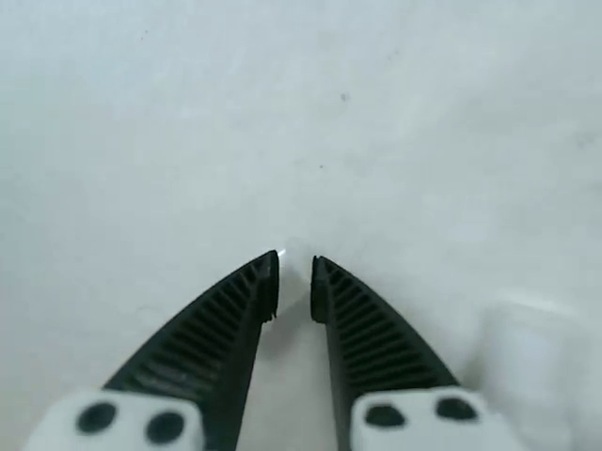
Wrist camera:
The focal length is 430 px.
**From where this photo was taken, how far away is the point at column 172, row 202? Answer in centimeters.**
15.3 centimeters from the camera.

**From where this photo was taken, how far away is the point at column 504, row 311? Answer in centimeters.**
11.5 centimeters from the camera.

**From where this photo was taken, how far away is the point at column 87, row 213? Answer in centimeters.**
17.1 centimeters from the camera.

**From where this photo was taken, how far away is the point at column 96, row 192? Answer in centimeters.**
16.7 centimeters from the camera.

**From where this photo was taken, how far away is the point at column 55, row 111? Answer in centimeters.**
17.0 centimeters from the camera.

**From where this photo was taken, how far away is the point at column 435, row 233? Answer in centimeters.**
11.8 centimeters from the camera.

